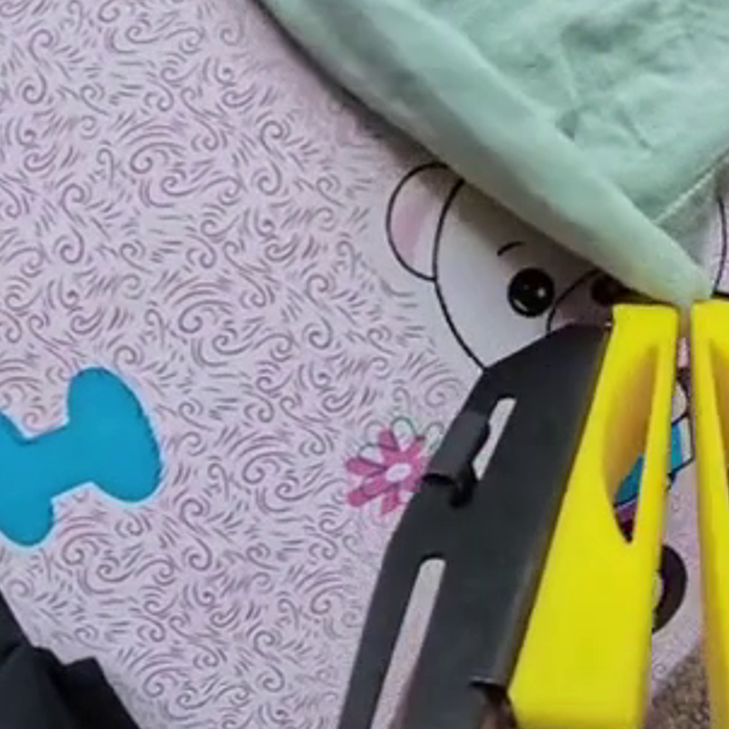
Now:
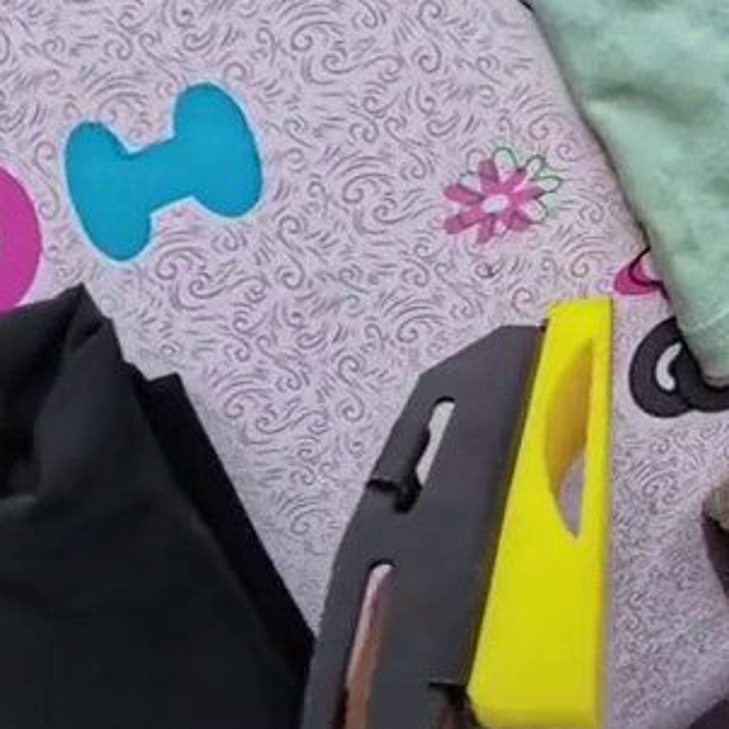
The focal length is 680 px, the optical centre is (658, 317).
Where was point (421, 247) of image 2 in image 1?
[326, 521]
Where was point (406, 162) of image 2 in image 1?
[304, 440]
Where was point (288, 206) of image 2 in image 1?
[189, 489]
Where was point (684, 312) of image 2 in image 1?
hidden
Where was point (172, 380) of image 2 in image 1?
[89, 663]
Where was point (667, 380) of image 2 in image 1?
hidden
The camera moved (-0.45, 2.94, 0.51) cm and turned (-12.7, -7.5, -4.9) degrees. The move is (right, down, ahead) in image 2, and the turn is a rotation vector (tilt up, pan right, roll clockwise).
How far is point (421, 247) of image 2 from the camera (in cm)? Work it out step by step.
Match in image 1: (326, 521)
Lens distortion: too large to triangulate
Estimated depth: about 18.3 cm
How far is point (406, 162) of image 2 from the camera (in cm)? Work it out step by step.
Match in image 1: (304, 440)
Lens distortion: too large to triangulate
Estimated depth: about 17.6 cm
